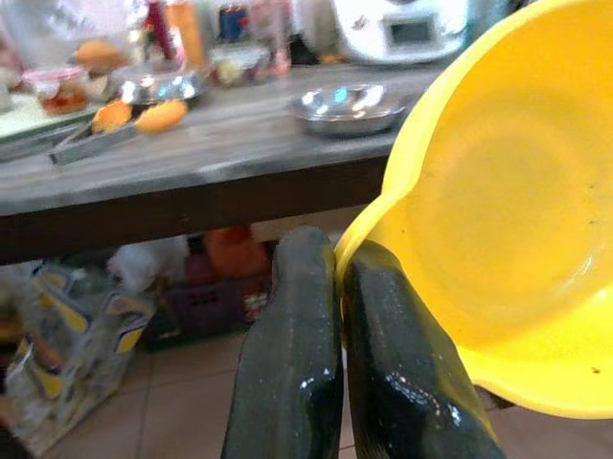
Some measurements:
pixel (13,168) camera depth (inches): 18
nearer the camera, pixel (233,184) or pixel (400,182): pixel (400,182)
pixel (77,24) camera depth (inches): 34
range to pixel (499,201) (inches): 6
